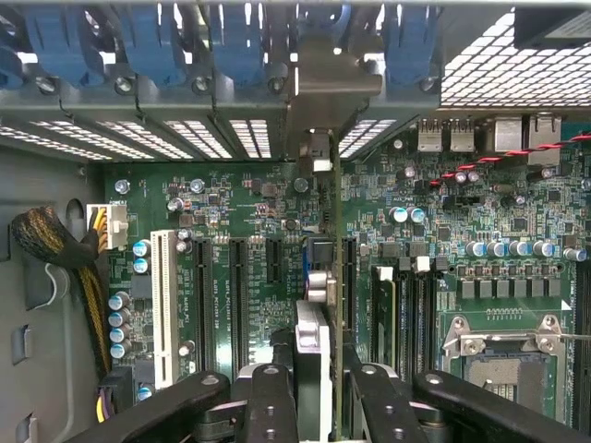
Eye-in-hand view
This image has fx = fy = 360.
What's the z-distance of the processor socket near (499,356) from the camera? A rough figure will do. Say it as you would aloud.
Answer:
Eight inches
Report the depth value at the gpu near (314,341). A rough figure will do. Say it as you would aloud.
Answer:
Five inches
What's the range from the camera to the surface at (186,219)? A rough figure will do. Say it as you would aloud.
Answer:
Eight inches
